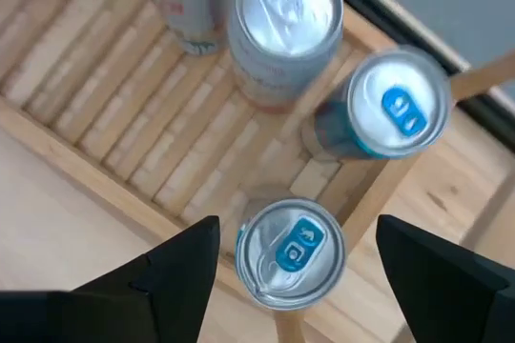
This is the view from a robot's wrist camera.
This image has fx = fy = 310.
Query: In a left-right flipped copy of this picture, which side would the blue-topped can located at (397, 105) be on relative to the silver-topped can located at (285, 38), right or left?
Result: left
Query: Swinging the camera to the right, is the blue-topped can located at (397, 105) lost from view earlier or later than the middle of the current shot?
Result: later
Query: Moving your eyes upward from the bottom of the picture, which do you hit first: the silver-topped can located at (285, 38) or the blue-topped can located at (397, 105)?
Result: the blue-topped can
